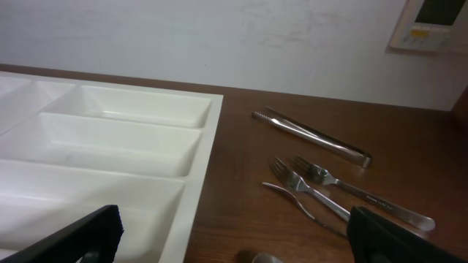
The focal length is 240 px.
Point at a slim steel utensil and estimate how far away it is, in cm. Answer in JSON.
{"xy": [281, 121], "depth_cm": 46.9}
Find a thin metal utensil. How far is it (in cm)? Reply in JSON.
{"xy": [275, 187], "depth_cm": 32.6}
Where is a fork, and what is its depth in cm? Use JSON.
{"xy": [317, 174], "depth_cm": 34.3}
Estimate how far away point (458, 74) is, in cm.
56.5
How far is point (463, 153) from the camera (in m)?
0.448
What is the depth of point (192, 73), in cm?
60.2
